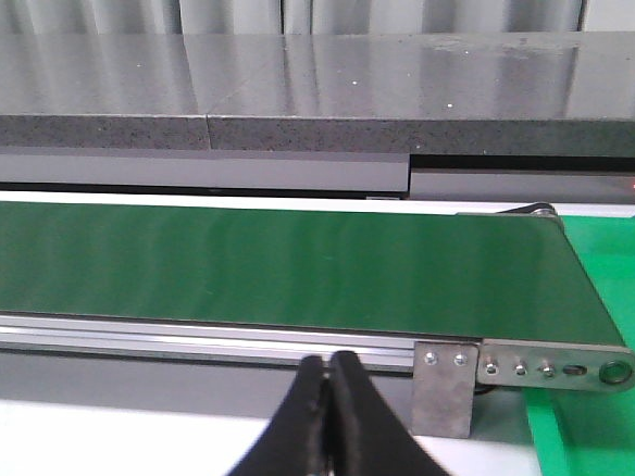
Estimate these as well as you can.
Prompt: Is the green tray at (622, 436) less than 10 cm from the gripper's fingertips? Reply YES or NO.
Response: NO

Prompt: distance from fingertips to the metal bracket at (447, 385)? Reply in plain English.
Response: The gap between the jaw tips and the metal bracket at (447, 385) is about 0.195 m.

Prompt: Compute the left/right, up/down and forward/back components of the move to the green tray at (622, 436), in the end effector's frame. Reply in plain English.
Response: The fingertips will meet the green tray at (622, 436) after a gripper-frame move of 0.166 m right, 0.138 m down and 0.154 m forward.

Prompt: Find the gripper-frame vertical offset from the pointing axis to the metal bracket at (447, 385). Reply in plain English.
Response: The up/down offset of the metal bracket at (447, 385) from the tool axis, in gripper coordinates, is 0.104 m down.

